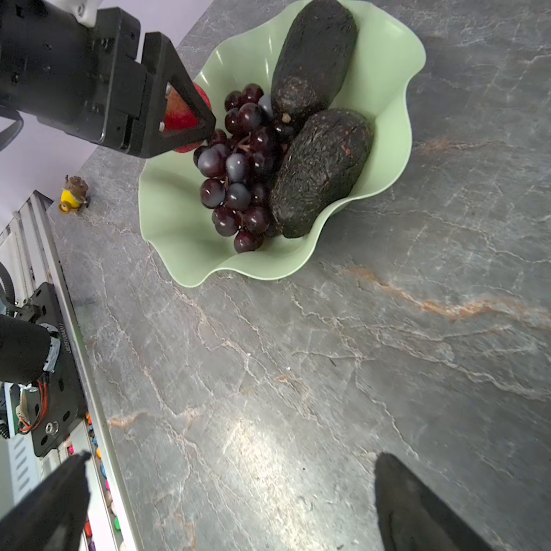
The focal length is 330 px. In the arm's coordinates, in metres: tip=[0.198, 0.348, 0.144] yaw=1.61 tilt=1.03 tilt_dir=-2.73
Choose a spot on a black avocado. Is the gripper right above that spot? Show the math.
Black avocado: pixel (328, 152)
Where the gripper would land: (342, 463)
Error right in the picture ≈ 0.032 m, after correcting for the viewing angle (in raw pixels, the point is left of the landing spot)
Error up in the picture ≈ 0.159 m
Picture right, in the arm's axes = (cos(yaw), sin(yaw)) = (cos(1.61), sin(1.61)) = (-0.039, 0.999)
Picture up, in the arm's axes = (-sin(yaw), cos(yaw)) = (-0.999, -0.039)
Move = error right × picture right + error up × picture up = 0.032 × (-0.039, 0.999) + 0.159 × (-0.999, -0.039) = (-0.160, 0.026) m
Goal = tip + move = (0.198, 0.348) + (-0.160, 0.026) = (0.038, 0.374) m
Length of the move = √((-0.160)² + 0.026²) = 0.162 m
Lined up (within 0.02 m)? 0.162 ≥ 0.02, so no
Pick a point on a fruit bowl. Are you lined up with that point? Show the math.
Fruit bowl: pixel (197, 253)
Where the gripper would land: (342, 463)
Error right in the picture ≈ -0.082 m
Error up in the picture ≈ 0.140 m
Picture right, in the arm's axes = (cos(yaw), sin(yaw)) = (cos(1.61), sin(1.61)) = (-0.039, 0.999)
Picture up, in the arm's axes = (-sin(yaw), cos(yaw)) = (-0.999, -0.039)
Move = error right × picture right + error up × picture up = -0.082 × (-0.039, 0.999) + 0.140 × (-0.999, -0.039) = (-0.137, -0.087) m
Goal = tip + move = (0.198, 0.348) + (-0.137, -0.087) = (0.061, 0.261) m
Length of the move = √((-0.137)² + (-0.087)²) = 0.162 m
Lined up (within 0.02 m)? 0.162 ≥ 0.02, so no
